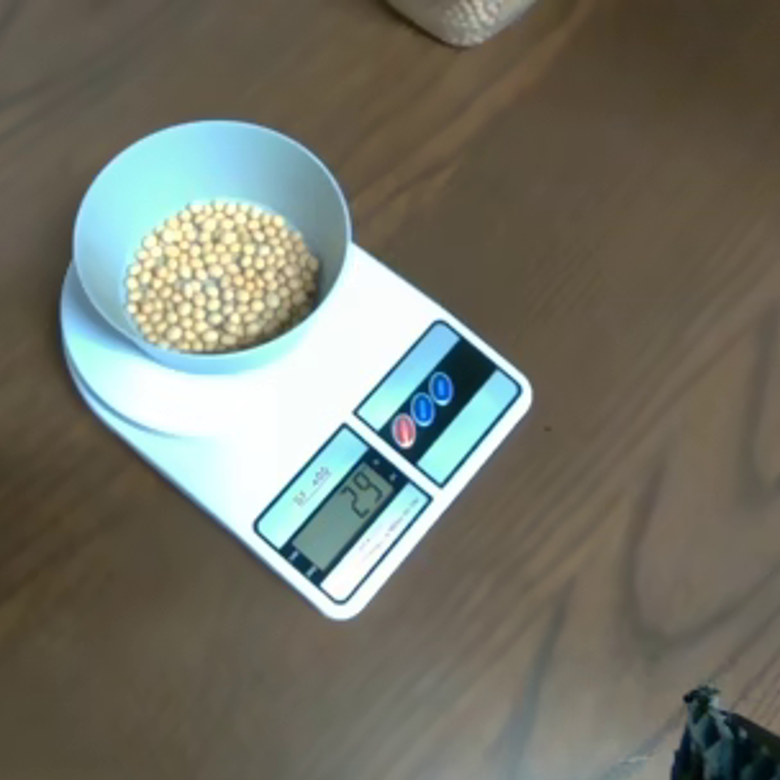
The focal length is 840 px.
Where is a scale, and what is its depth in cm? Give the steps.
Position in the image: (324, 447)
Edges: (178, 485), (372, 257)
Span in the image = sqrt((372 - 178)^2 + (485 - 257)^2) = 299 px
Real span: about 15.4 cm
Depth = focal length * real span / span in the image = 840 * 15.4 / 299 = 43.3 cm
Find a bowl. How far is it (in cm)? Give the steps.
Position in the image: (206, 162)
Edges: (123, 333), (306, 149)
Span in the image = sqrt((306 - 123)^2 + (333 - 149)^2) = 260 px
Real span: about 11.8 cm
Depth = focal length * real span / span in the image = 840 * 11.8 / 260 = 38.1 cm
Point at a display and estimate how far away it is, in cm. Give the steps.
Position in the image: (360, 496)
Edges: (308, 558), (378, 476)
Span in the image = sqrt((378 - 308)^2 + (558 - 476)^2) = 108 px
Real span: about 5.1 cm
Depth = focal length * real span / span in the image = 840 * 5.1 / 108 = 39.7 cm
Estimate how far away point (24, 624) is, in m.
0.393
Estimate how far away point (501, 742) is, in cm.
37.3
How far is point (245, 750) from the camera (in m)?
0.374
